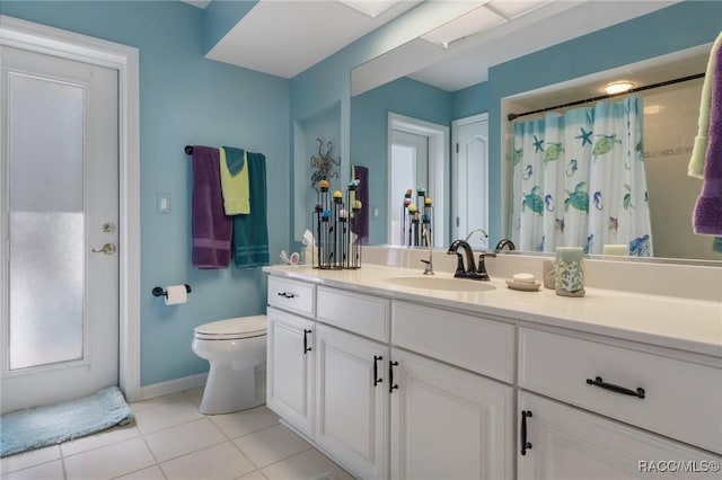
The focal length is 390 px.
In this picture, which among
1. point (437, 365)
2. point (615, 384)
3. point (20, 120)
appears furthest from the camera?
point (20, 120)

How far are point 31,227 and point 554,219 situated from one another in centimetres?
259

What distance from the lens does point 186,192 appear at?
2.50 meters

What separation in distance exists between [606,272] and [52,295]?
2685mm

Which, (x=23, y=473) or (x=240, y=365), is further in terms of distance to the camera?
(x=240, y=365)

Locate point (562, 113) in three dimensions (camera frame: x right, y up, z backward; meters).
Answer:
(0.76, 0.48, -1.48)

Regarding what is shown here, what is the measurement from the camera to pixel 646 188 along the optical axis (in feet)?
4.17

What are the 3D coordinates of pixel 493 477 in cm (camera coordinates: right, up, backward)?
(35, -62, -103)

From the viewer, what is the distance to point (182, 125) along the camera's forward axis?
2457 millimetres

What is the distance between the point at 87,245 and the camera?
89.7 inches

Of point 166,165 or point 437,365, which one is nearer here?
point 437,365

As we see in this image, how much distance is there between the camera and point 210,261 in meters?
2.48

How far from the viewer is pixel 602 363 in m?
0.83

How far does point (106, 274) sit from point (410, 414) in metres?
2.02

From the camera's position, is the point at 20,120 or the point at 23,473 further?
the point at 20,120

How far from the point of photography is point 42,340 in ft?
7.11

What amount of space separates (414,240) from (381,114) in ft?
2.43

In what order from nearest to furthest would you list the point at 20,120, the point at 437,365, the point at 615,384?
1. the point at 615,384
2. the point at 437,365
3. the point at 20,120

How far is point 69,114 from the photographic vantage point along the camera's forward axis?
2.23 meters

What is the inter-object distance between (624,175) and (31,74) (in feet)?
9.32

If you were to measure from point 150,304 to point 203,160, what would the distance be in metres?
0.94

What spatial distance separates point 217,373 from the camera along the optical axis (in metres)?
2.17

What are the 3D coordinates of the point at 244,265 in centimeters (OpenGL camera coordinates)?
(-78, -17, -264)
